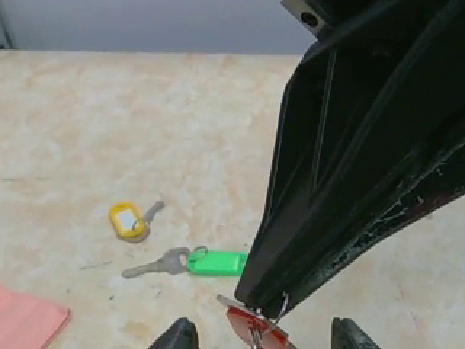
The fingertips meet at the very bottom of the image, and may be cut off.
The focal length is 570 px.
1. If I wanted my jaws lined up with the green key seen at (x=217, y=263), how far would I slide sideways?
35 mm to the left
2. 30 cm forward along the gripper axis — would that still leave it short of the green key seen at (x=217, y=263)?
no
